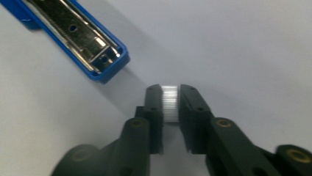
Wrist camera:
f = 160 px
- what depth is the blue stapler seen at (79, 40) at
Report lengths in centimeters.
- approx. 8.4 cm
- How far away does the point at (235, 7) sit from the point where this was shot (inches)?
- approx. 4.9 in
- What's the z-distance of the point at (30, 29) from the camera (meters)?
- approx. 0.128 m
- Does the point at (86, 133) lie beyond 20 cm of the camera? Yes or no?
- no
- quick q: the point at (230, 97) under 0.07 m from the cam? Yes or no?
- no
